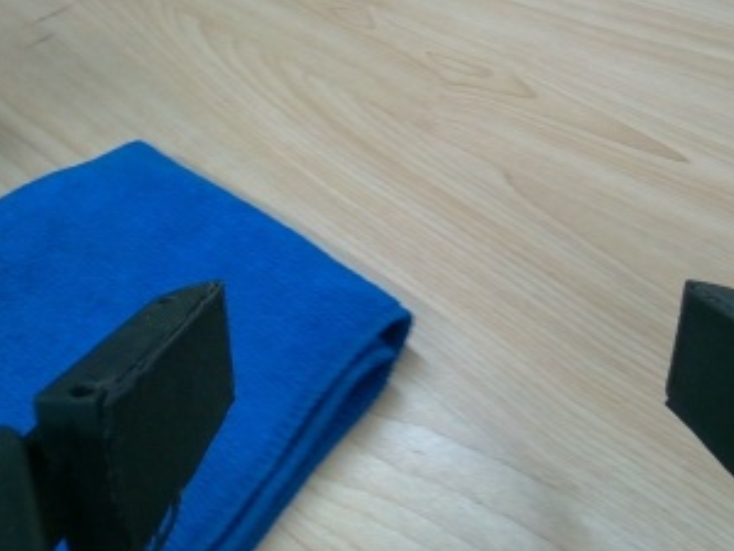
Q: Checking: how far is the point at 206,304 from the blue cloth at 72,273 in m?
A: 0.123 m
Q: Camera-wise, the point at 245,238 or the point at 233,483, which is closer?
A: the point at 233,483
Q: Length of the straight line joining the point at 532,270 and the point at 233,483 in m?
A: 0.120 m
